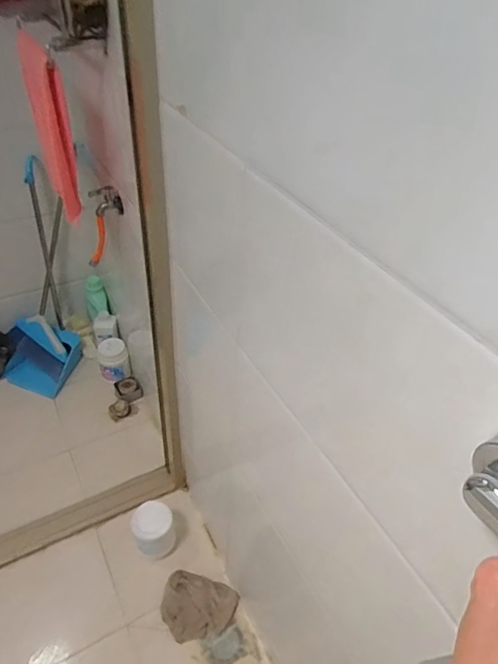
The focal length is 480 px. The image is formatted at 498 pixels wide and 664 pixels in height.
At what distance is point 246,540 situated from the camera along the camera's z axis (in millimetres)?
1287

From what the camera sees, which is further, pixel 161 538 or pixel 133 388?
pixel 133 388

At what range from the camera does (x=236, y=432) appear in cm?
129.5

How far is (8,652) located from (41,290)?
42.47 inches

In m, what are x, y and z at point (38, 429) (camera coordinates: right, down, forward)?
(-0.714, 0.330, 1.615)

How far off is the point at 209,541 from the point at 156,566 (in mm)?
163

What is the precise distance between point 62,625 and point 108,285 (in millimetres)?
1064

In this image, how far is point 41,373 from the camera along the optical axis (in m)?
1.759

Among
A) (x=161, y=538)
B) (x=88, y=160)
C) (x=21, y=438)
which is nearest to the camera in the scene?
(x=161, y=538)

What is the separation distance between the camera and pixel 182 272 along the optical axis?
98.8 cm

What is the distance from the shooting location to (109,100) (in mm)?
1049

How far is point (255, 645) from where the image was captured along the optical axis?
1.162 metres

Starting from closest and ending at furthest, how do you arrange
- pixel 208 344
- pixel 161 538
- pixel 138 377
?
pixel 208 344, pixel 161 538, pixel 138 377

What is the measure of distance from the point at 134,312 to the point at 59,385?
1.277 ft

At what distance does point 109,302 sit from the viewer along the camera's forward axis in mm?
1779

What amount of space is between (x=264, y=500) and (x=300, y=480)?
0.426 feet

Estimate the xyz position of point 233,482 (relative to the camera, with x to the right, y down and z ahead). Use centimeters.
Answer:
(-4.3, 42.7, 134.8)

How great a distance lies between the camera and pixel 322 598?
3.730 ft

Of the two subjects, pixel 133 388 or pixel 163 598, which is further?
pixel 133 388

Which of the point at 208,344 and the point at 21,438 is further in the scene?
the point at 21,438

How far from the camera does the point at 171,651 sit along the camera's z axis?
1.152 meters

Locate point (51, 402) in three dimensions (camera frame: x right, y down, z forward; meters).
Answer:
(-0.709, 0.255, 1.713)

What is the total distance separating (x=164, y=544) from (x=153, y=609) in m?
0.152
